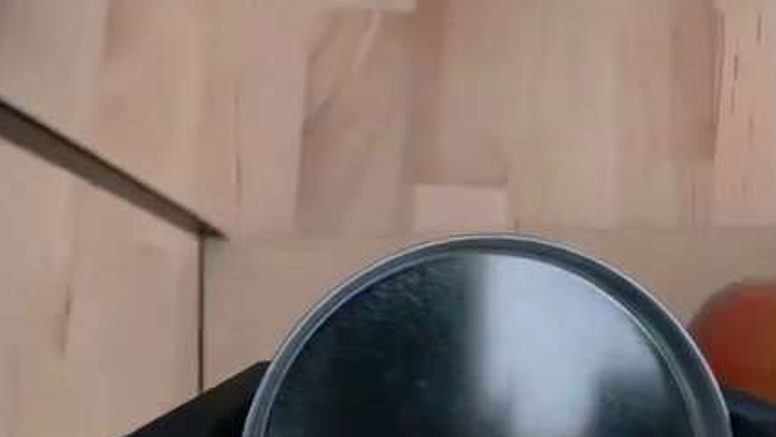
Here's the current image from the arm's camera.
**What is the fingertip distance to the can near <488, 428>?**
2.5 cm.

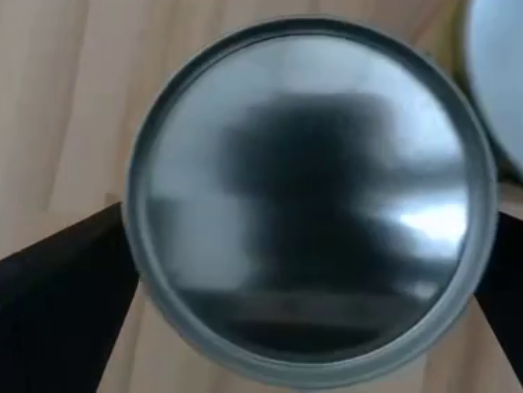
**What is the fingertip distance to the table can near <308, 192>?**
3.5 cm.

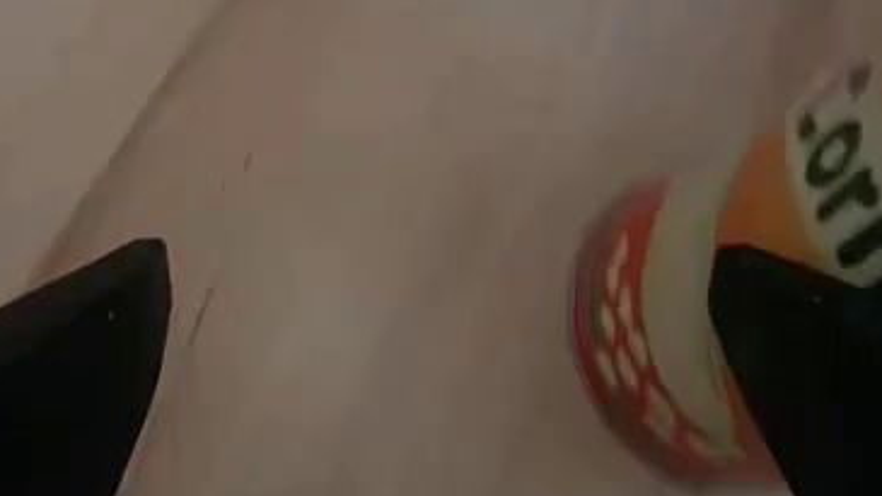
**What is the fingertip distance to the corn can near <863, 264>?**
5.0 cm.

